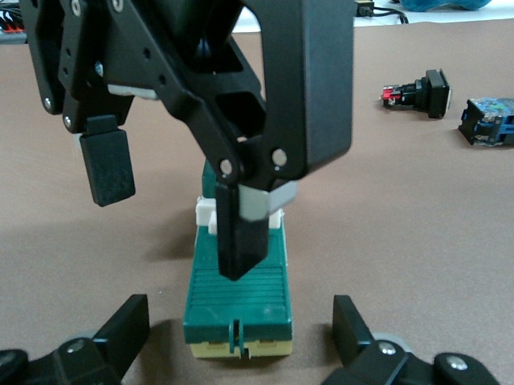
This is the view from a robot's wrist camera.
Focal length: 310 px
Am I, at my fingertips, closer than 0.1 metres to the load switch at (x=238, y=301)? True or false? True
